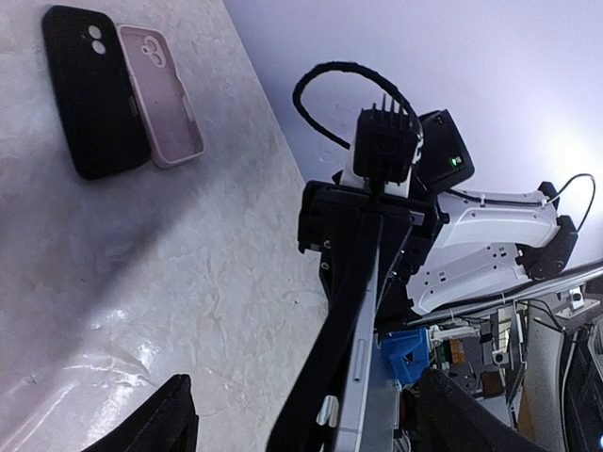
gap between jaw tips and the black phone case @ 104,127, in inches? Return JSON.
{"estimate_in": 9}
